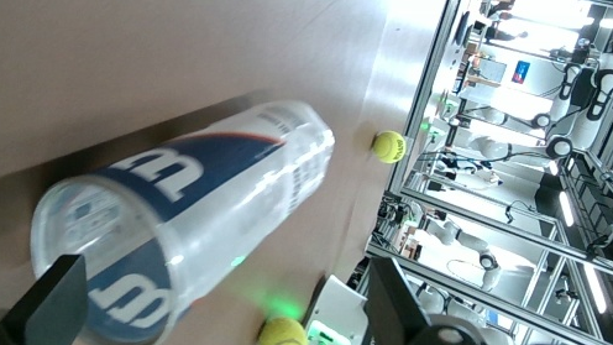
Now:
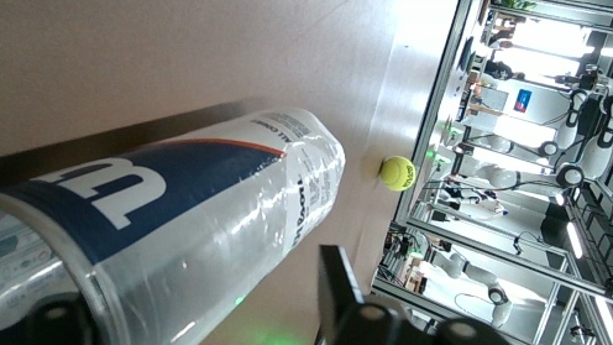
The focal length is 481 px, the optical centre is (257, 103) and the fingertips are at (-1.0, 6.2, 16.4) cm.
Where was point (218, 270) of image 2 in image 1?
[236, 230]
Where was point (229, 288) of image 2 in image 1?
[242, 245]
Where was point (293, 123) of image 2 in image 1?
[291, 115]
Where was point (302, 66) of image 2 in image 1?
[299, 59]
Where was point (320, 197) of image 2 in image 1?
[312, 174]
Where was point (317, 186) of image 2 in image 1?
[309, 166]
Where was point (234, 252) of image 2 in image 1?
[246, 218]
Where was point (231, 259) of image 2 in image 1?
[245, 222]
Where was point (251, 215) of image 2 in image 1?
[259, 191]
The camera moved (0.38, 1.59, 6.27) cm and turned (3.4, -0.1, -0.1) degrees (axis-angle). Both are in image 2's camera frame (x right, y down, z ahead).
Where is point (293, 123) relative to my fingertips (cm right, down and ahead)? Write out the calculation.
In image 1: (291, 115)
Lens distortion: small
Without the rotation = (291, 115) rotated by (-3.4, 0.1, 0.1) degrees = (292, 144)
Disparity in y = 144 − 123 = 21 px
Pixels from centre = 144 − 103 = 41 px
Depth = (focal length × move down − pixels from centre × move ahead) / disparity = (481 × 1.59 − 41 × 6.27) / 21 = (764.79 − 257.07) / 21 = 507.72 / 21 = 24.2 cm
Right of the camera = (x − centre x) × depth / focal length = (293 − 257) × 24.2 / 481 = 1.8 cm
Down from the camera = (y − centre y) × depth / focal length = (123 − 103) × 24.2 / 481 = 1.0 cm
Offset = (right, down, depth) − fingertips = (1.8, 1.0, 24.2) − (-1.0, 6.2, 16.4) = (2.8, -5.2, 7.8) cm
Between the fingers? no
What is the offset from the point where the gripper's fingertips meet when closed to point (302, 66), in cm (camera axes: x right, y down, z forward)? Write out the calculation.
In image 1: (299, 59)
Lens distortion: small
Without the rotation = (299, 59) rotated by (-3.4, 0.1, 0.1) degrees = (300, 88)
Disparity in y = 88 − 66 = 22 px
Pixels from centre = 88 − 103 = -15 px
Depth = (focal length × move down − pixels from centre × move ahead) / disparity = (481 × 1.59 − (-15) × 6.27) / 22 = (764.79 − (-94.05)) / 22 = 858.84 / 22 = 39.0 cm
Right of the camera = (x − centre x) × depth / focal length = (302 − 257) × 39.0 / 481 = 3.6 cm
Down from the camera = (y − centre y) × depth / focal length = (66 − 103) × 39.0 / 481 = -3.0 cm
Offset = (right, down, depth) − fingertips = (3.6, -3.0, 39.0) − (-1.0, 6.2, 16.4) = (4.6, -9.2, 22.6) cm
Between the fingers? no
